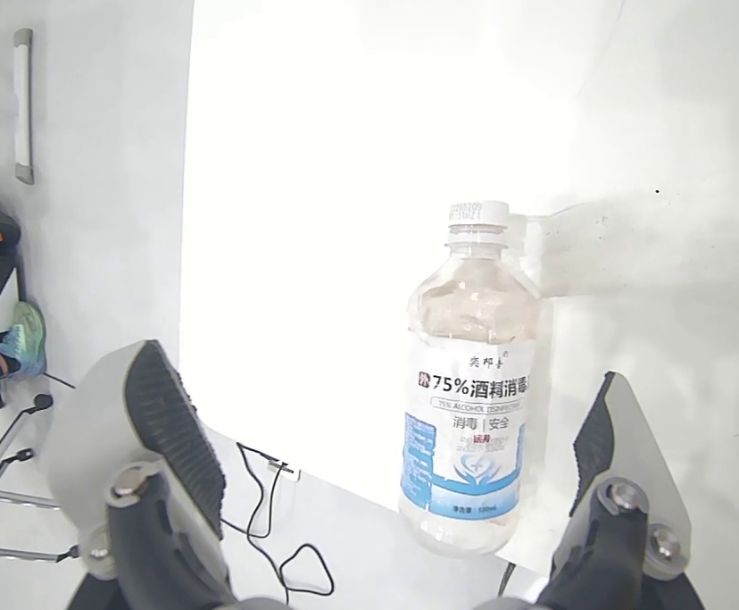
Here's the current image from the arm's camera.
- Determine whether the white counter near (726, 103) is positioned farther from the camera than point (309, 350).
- No
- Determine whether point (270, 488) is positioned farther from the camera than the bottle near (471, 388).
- Yes
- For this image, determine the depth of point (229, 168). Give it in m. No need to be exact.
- Estimated at 0.33 m.
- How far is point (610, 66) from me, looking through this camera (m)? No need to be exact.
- Maybe 0.21 m.
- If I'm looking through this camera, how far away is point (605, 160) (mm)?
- Somewhere near 215 mm.
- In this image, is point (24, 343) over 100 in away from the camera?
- No
